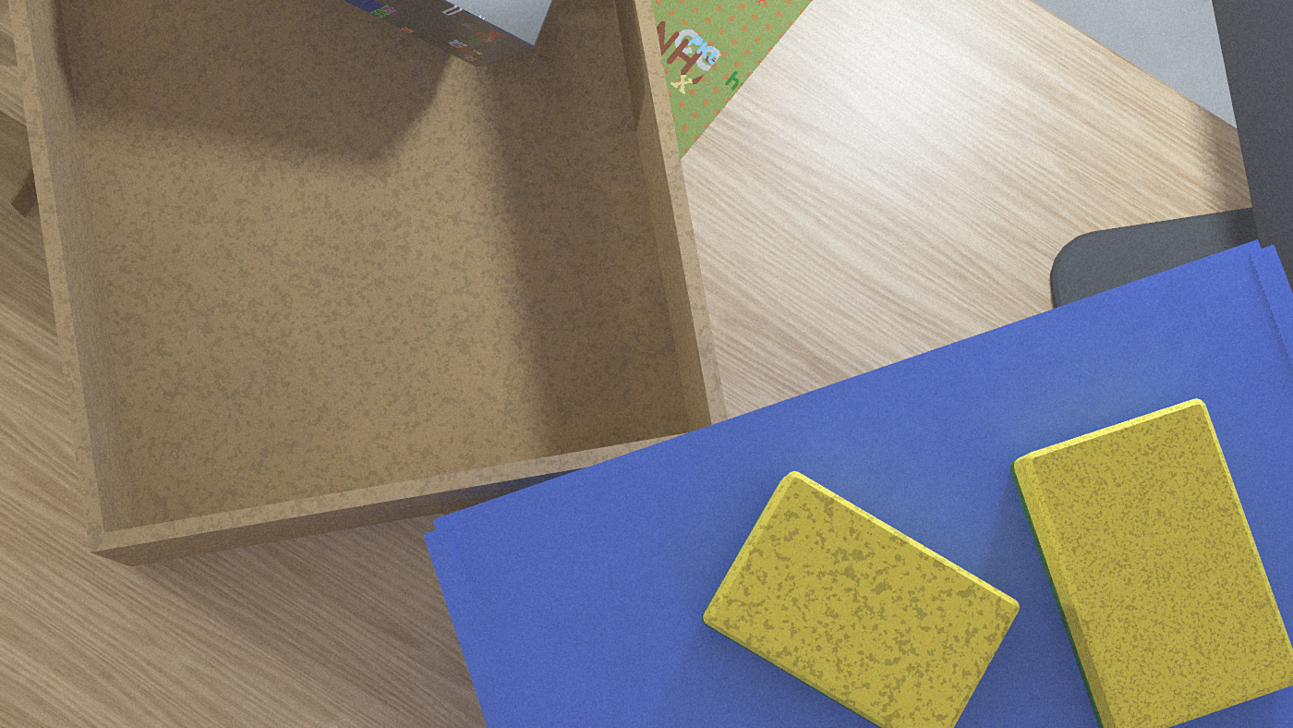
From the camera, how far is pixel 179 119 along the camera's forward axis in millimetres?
1260

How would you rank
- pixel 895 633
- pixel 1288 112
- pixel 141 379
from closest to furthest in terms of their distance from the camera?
1. pixel 895 633
2. pixel 1288 112
3. pixel 141 379

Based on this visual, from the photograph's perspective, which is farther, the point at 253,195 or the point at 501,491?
the point at 253,195

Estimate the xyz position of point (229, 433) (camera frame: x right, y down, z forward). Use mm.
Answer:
(-213, 36, 1239)

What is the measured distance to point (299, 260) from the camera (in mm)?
1253

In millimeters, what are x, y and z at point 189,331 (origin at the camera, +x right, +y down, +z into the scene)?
(-234, -17, 1245)

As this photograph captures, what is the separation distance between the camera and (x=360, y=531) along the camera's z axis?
1.24m

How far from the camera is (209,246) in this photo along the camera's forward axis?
4.107ft

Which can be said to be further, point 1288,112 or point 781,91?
point 781,91

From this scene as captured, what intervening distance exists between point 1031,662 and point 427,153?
55.5cm

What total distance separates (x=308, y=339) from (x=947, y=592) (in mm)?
545

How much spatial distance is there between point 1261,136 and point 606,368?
347 mm

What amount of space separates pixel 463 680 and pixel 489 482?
15.2 centimetres

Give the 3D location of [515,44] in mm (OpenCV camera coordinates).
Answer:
(-63, -154, 1174)

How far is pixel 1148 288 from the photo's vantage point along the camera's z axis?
32.71 inches

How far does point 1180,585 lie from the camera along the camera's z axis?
790 millimetres

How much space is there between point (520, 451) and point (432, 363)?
2.52 inches

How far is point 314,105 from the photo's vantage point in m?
1.26

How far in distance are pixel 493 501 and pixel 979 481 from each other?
0.16 m

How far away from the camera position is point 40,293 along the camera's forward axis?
49.14 inches

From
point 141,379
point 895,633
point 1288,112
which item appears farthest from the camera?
point 141,379

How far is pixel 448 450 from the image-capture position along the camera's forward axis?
1.24 metres
